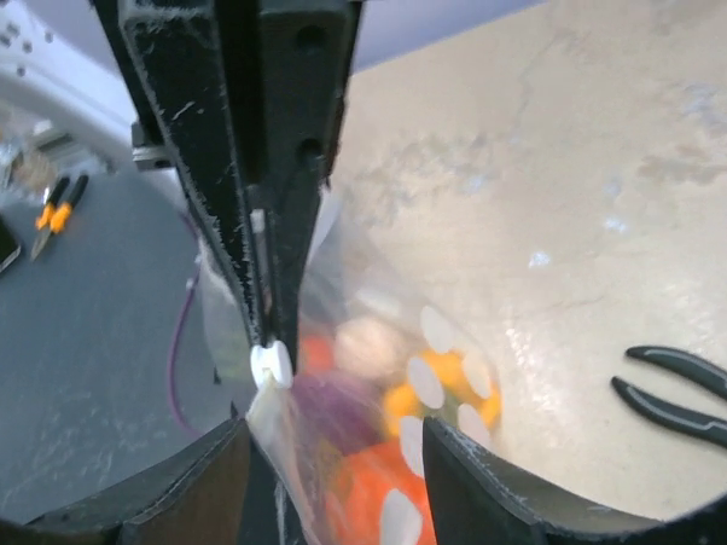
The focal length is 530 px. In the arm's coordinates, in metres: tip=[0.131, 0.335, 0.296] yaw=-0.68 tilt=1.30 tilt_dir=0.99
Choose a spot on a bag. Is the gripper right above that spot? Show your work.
Bag: pixel (350, 458)
Spot straight below the gripper: (400, 484)
Offset right in the picture: about -0.015 m
Offset up in the picture: about 0.007 m
Picture right, in the arm's axes = (cos(yaw), sin(yaw)) = (cos(-0.68), sin(-0.68)) = (0.778, -0.629)
Picture up, in the arm's axes = (-sin(yaw), cos(yaw)) = (0.629, 0.778)
Move = offset right * picture right + offset up * picture up = -0.015 * (0.778, -0.629) + 0.007 * (0.629, 0.778) = (-0.007, 0.015) m
Target = tip + move = (0.131, 0.335) + (-0.007, 0.015) = (0.124, 0.350) m
Distance to move = sqrt((-0.007)^2 + 0.015^2) = 0.017 m
Lined up (within 0.02 m)? 0.017 < 0.02, so yes
